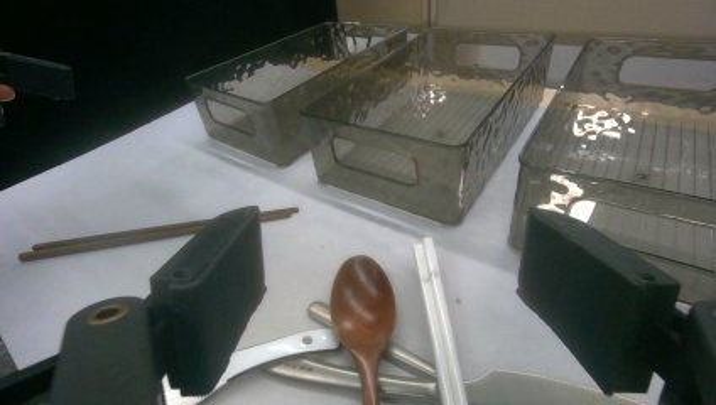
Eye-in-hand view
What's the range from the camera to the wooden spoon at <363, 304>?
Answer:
The camera depth at the wooden spoon at <363, 304> is 22.5 cm.
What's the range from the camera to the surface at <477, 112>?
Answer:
The camera depth at the surface at <477, 112> is 43.5 cm.
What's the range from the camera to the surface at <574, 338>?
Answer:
The camera depth at the surface at <574, 338> is 7.9 cm.
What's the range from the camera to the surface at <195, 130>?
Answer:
The camera depth at the surface at <195, 130> is 49.9 cm.
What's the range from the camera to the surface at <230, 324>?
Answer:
The camera depth at the surface at <230, 324> is 7.7 cm.
